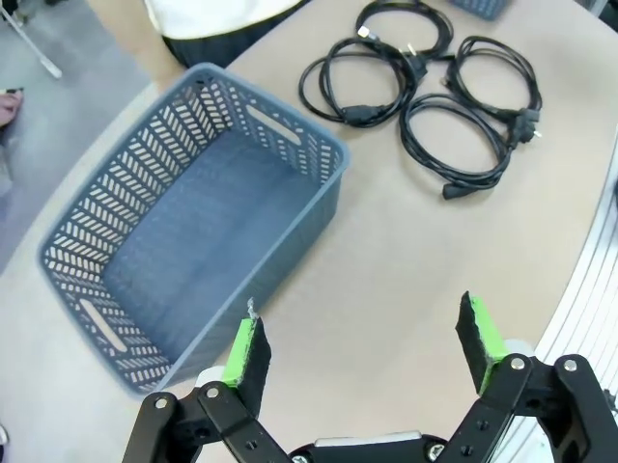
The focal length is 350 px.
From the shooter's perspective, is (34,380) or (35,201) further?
(35,201)

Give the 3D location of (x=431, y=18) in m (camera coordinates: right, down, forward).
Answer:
(0.216, -0.391, 0.516)

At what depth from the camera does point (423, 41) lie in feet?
1.655

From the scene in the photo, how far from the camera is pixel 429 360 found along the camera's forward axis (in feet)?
1.209

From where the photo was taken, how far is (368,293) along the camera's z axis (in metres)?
0.396

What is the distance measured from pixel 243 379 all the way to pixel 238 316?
0.774 feet

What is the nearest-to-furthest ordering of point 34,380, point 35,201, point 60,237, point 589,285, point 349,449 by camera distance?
point 349,449, point 60,237, point 34,380, point 589,285, point 35,201

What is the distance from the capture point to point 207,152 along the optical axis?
0.462 metres

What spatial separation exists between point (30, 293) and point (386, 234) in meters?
0.551

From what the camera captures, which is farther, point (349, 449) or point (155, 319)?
point (155, 319)

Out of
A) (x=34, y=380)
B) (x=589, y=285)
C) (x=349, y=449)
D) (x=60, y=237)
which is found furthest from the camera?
(x=589, y=285)

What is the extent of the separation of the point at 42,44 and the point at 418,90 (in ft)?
10.132

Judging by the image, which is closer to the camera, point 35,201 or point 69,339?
point 69,339

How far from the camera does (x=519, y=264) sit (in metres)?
0.390

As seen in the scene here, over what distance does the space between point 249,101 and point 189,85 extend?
0.079m

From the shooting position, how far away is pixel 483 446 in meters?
0.061

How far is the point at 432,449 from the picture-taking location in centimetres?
6.9

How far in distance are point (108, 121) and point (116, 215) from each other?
64.43 inches

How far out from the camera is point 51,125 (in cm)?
169.4

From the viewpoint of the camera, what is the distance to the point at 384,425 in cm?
35.0

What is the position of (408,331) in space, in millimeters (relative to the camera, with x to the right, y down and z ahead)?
(112, 108, 380)

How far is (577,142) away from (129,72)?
2160 mm

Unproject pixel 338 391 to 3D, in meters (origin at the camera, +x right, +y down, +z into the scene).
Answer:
(0.031, 0.173, 0.366)
